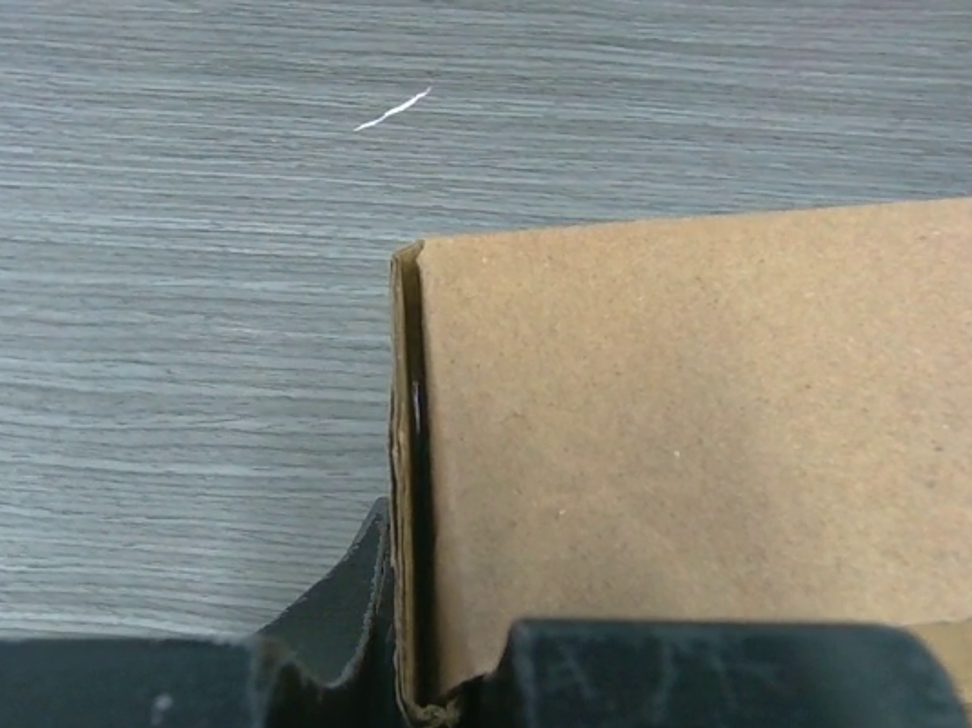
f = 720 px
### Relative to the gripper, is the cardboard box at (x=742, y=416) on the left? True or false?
false

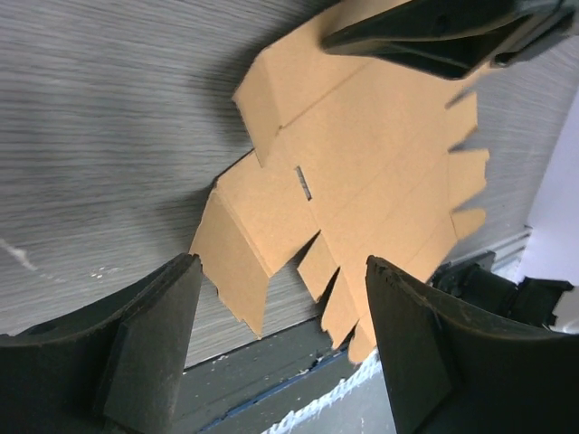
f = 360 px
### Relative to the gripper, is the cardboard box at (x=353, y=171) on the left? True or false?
false

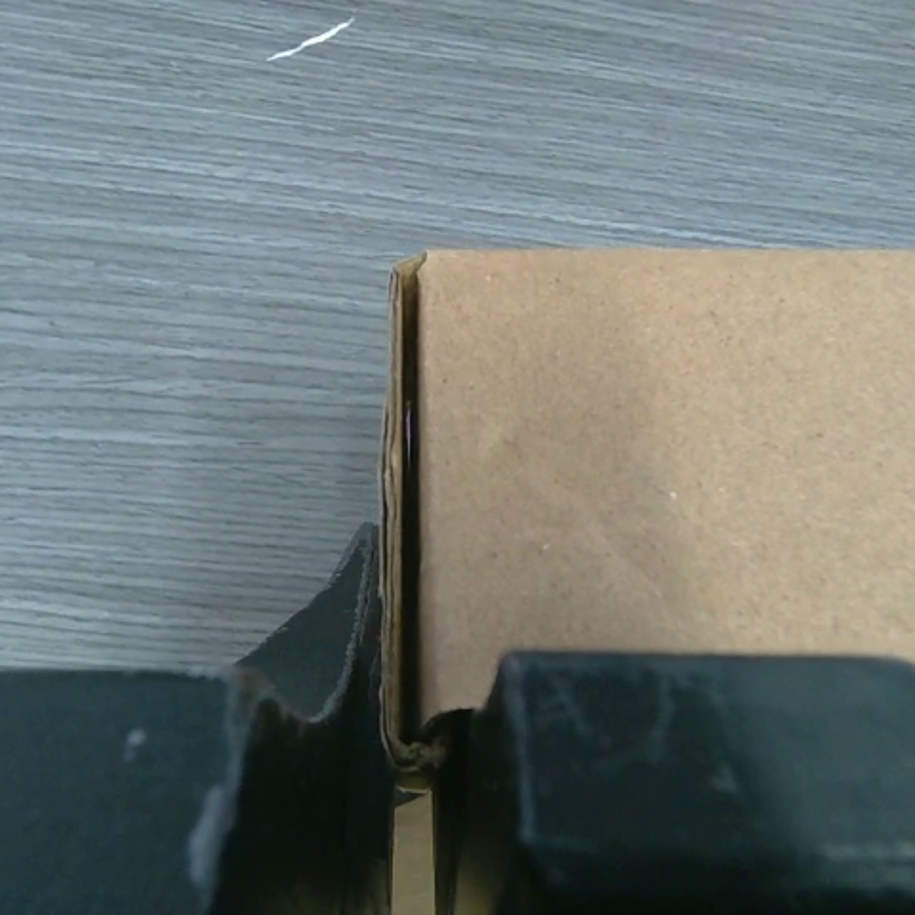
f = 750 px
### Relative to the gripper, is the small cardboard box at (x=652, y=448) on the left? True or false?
false

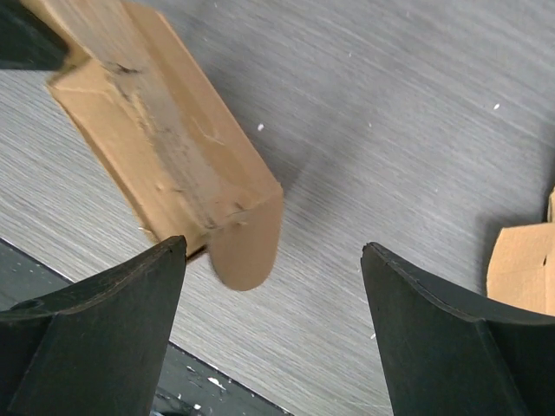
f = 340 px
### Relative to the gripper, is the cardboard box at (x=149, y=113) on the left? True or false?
true

